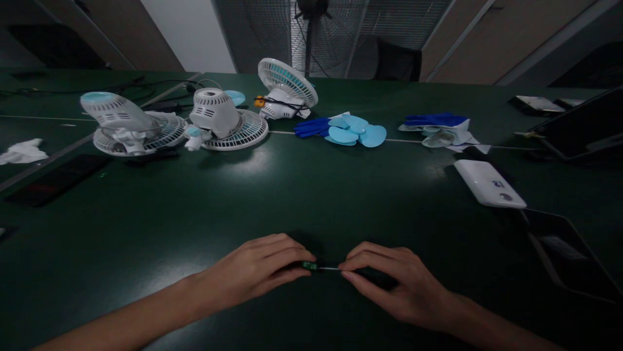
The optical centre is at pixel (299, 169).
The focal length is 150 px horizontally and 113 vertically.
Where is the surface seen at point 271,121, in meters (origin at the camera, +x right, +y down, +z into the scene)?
(-0.097, -0.224, 0.532)

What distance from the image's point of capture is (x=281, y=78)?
0.410m

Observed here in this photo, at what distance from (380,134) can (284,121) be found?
1.037 feet

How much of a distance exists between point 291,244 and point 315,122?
454mm

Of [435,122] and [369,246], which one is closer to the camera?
[369,246]

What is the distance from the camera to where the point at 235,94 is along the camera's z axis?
0.608m

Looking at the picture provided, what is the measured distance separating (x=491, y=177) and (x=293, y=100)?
22.19 inches

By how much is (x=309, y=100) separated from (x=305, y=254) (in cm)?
52.0

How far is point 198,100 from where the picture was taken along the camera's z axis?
0.341 meters

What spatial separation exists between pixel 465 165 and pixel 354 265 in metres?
0.418

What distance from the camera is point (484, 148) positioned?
431mm

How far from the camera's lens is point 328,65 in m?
1.299

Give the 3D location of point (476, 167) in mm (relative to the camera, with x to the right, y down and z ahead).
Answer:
(425, -4, 361)

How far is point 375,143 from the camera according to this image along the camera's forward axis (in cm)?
42.8

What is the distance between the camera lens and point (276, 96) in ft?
1.564

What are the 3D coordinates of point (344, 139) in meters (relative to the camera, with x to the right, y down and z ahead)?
(0.127, -0.111, 0.423)

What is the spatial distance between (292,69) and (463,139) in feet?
1.837

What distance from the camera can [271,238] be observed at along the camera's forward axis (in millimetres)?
221

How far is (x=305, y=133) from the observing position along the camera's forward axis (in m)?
0.461
